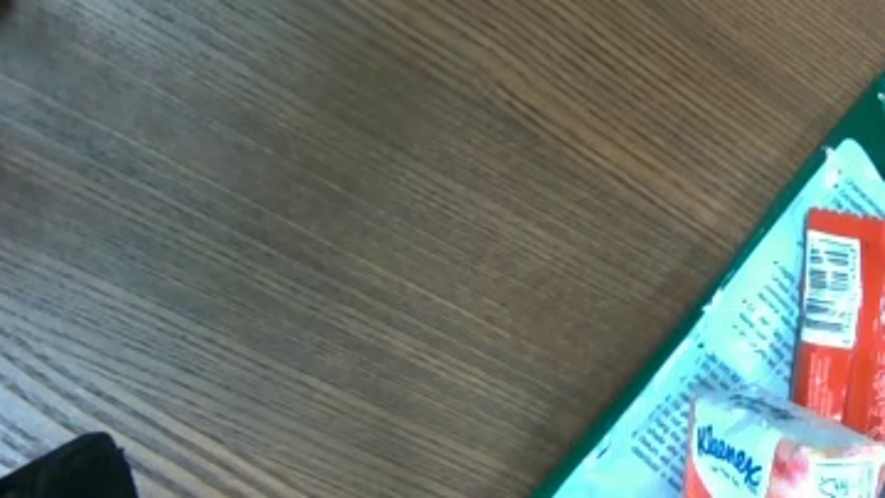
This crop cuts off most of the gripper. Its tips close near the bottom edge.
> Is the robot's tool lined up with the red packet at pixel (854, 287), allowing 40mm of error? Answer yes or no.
No
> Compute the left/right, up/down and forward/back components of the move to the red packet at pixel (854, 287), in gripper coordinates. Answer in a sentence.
Go 87mm to the right, 53mm down and 124mm forward.
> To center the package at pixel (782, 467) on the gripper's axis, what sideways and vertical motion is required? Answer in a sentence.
In the gripper's own frame, pointing the fingers straight at the package at pixel (782, 467) calls for a shift of 55mm to the right and 69mm down.
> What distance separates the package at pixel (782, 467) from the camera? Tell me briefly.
Looks like 189mm.
